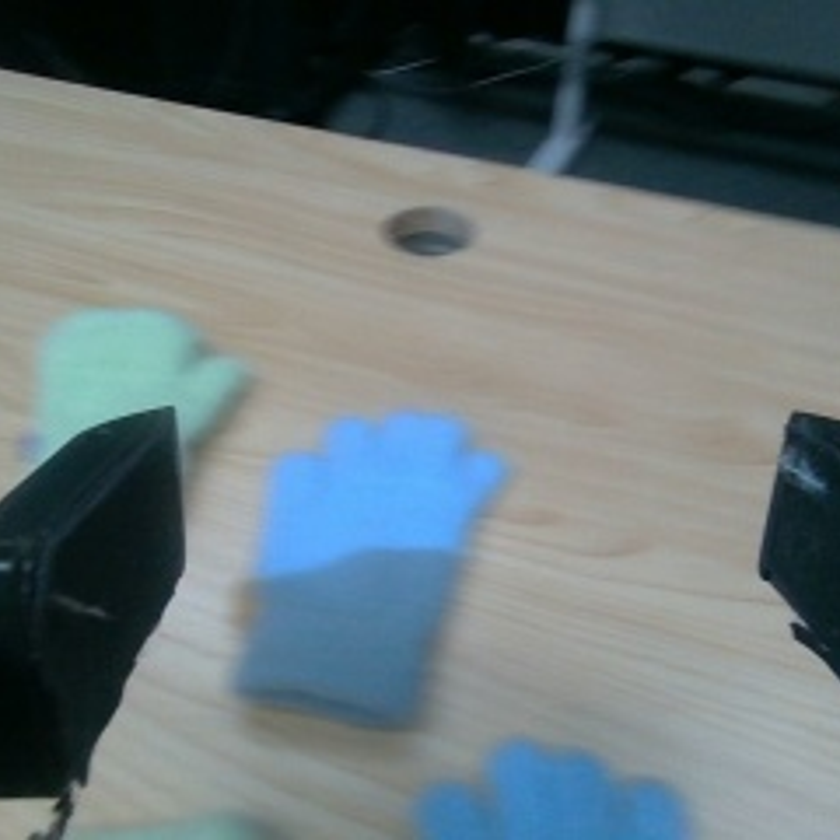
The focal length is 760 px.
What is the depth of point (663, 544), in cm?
28.1
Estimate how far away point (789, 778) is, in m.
0.22
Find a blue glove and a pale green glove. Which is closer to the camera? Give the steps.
Blue glove: pixel (554, 796), depth ≈ 21.3 cm
Pale green glove: pixel (127, 362), depth ≈ 31.4 cm
Compare the depths: 21.3 < 31.4
Closer: blue glove
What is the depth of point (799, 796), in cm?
22.1
